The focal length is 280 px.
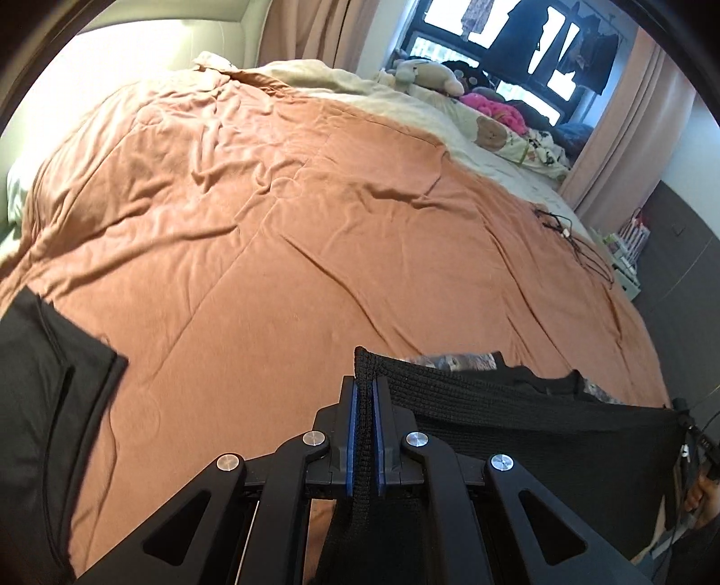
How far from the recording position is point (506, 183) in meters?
0.837

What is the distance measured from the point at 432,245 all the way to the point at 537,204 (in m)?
0.635

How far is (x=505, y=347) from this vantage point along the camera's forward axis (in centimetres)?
33.6

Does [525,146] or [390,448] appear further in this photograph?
[525,146]

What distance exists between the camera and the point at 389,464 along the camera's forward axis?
68 mm

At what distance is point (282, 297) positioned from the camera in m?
0.284

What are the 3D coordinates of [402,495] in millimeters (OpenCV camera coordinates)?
(11, 49, 62)

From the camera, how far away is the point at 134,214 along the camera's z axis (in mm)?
281

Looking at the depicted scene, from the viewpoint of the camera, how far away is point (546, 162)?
1.152 metres

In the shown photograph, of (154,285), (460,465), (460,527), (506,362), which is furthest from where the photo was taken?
(506,362)

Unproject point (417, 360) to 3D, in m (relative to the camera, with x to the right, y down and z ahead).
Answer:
(0.056, 0.049, 0.271)

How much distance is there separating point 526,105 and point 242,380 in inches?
75.06

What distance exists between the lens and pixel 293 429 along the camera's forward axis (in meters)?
0.204

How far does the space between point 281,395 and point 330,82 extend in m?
0.933

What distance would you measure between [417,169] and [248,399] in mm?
591

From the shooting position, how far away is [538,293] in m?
0.437

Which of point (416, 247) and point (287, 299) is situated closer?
point (287, 299)
